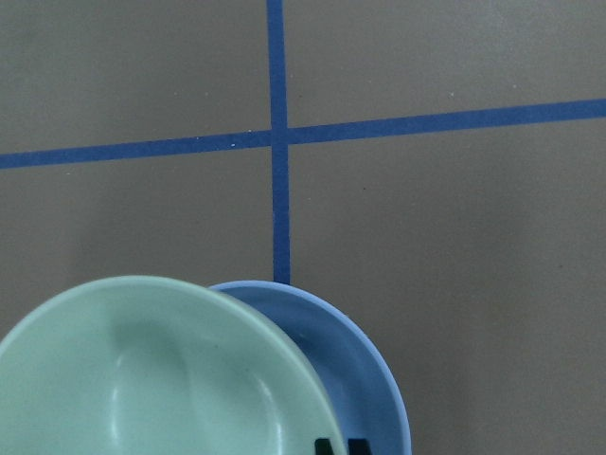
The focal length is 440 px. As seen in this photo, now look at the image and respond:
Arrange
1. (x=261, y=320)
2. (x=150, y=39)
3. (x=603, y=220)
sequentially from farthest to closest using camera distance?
(x=150, y=39)
(x=603, y=220)
(x=261, y=320)

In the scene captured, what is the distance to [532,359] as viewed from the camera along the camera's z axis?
221 mm

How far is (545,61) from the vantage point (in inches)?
9.16

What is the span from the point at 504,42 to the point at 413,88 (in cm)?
5.4

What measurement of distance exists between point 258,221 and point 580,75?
19.0 centimetres

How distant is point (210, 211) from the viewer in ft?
0.855

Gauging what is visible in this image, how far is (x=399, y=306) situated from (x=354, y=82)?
0.128 m

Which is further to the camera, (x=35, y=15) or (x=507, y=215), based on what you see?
(x=35, y=15)

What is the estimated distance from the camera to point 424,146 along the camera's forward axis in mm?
241

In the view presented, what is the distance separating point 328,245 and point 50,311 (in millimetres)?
138

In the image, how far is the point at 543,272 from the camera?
0.224m

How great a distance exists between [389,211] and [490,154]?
0.062 m

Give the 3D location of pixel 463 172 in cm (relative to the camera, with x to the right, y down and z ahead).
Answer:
(8.6, -2.9, 23.6)

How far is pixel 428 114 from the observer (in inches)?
9.51

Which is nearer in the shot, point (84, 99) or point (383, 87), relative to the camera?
point (383, 87)

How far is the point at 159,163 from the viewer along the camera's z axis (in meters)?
0.270

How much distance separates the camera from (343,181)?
0.811 feet

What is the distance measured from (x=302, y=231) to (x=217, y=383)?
0.308 ft

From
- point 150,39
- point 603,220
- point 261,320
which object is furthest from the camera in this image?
point 150,39

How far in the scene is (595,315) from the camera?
8.57 inches

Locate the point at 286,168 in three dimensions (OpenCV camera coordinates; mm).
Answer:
(-10, -34, 254)

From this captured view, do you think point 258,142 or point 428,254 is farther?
point 258,142

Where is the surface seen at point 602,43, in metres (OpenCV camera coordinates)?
(0.157, -0.096, 0.228)
